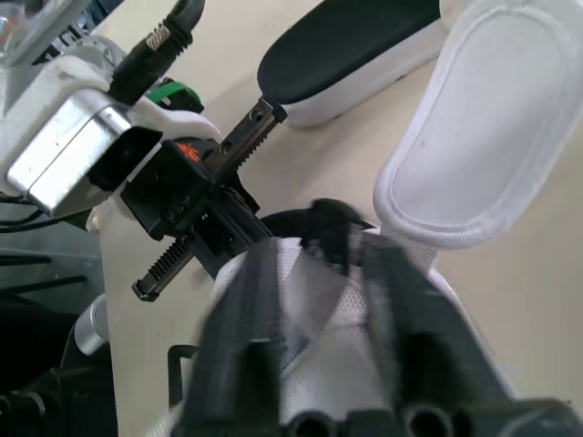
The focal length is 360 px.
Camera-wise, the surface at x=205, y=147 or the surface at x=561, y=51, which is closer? The surface at x=561, y=51.
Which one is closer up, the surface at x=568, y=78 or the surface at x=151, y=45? The surface at x=568, y=78.
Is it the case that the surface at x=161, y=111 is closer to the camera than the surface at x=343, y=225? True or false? False.
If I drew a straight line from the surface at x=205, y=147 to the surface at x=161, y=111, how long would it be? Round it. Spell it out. One inch.
